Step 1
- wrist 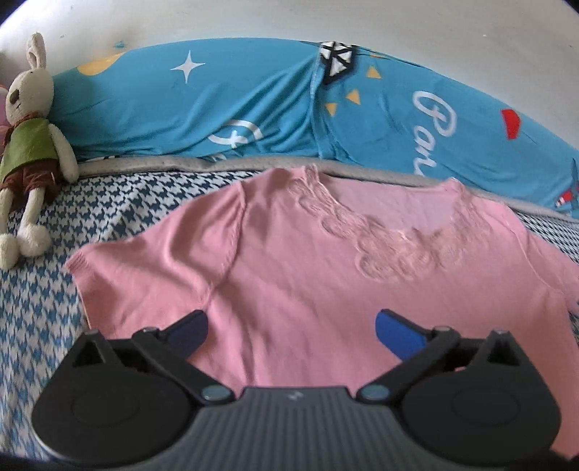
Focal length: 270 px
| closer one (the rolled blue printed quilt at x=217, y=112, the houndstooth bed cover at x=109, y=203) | the houndstooth bed cover |
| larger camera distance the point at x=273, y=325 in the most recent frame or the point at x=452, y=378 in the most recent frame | the point at x=273, y=325 in the most recent frame |
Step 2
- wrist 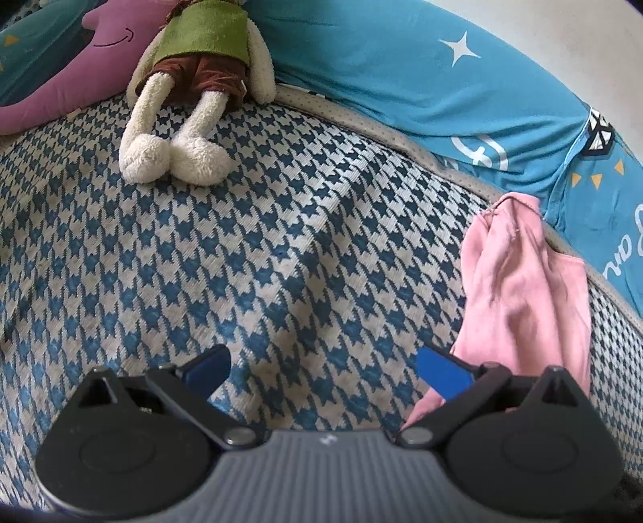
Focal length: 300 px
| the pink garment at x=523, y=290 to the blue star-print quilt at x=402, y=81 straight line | 255 millimeters |
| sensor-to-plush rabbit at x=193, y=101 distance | 233 millimeters |
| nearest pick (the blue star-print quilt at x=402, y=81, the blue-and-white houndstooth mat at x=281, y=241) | the blue-and-white houndstooth mat |
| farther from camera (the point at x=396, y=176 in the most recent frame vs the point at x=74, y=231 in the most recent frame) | the point at x=396, y=176 in the most recent frame |
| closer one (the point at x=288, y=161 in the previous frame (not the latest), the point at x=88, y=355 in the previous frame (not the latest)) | the point at x=88, y=355 in the previous frame (not the latest) |
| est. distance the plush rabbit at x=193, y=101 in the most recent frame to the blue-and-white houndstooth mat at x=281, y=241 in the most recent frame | 175 millimeters |
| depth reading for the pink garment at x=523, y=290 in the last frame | 208 millimeters |
